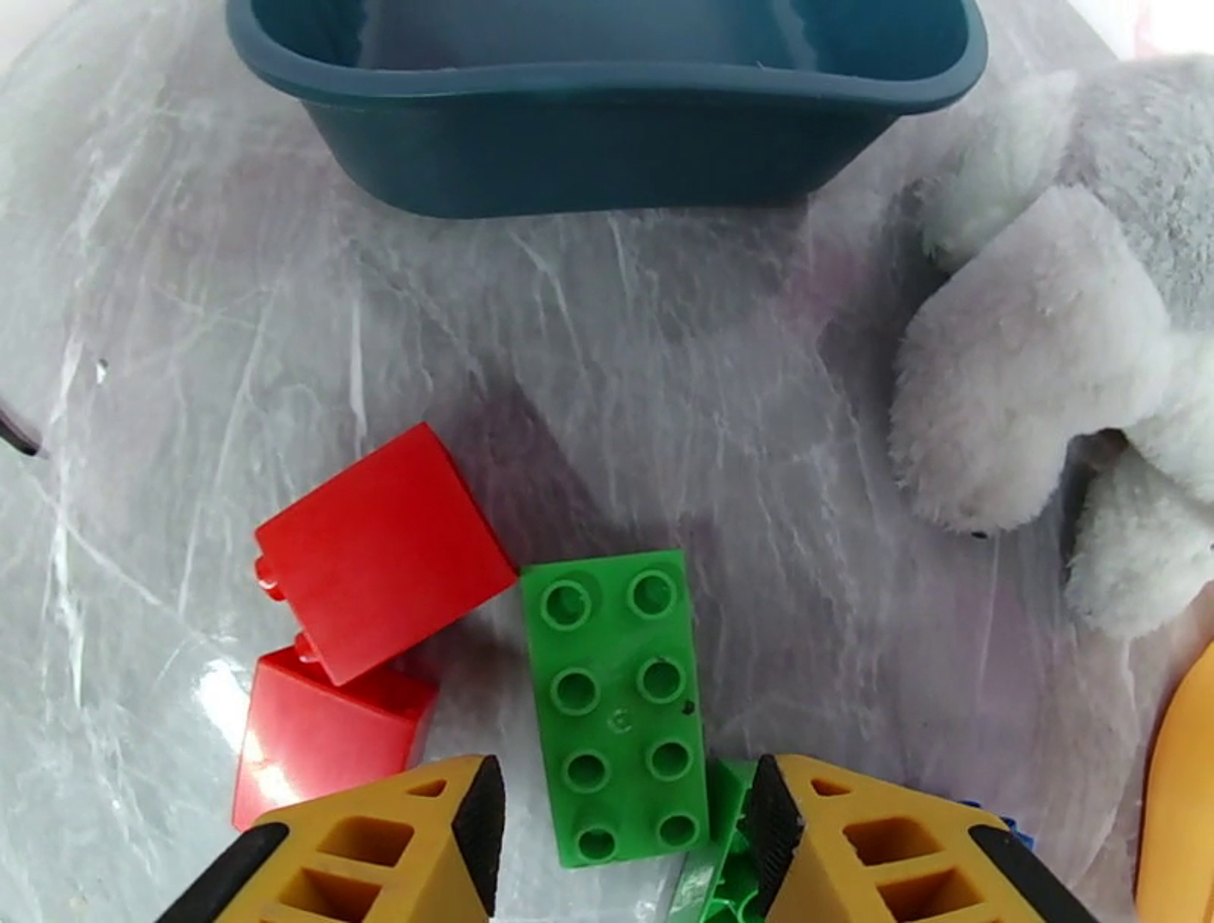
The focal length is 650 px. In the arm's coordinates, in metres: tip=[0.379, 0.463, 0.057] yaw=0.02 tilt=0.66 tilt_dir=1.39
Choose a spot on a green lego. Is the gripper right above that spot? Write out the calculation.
Green lego: pixel (619, 706)
Going straight down, the gripper lands at: (617, 747)
Gap right in the image ≈ 0.000 m
Gap up in the image ≈ 0.009 m
Image right, in the arm's axes = (cos(yaw), sin(yaw)) = (cos(0.02), sin(0.02)) = (1.000, 0.020)
Image up, in the arm's axes = (-sin(yaw), cos(yaw)) = (-0.020, 1.000)
Move = gap right × image right + gap up × image up = 0.000 × (1.000, 0.020) + 0.009 × (-0.020, 1.000) = (0.000, 0.009) m
New position = tip + move = (0.379, 0.463) + (0.000, 0.009) = (0.379, 0.472) m
Length of the move = √(0.000² + 0.009²) = 0.009 m
Lined up (within 0.02 m)? 0.009 < 0.02, so yes
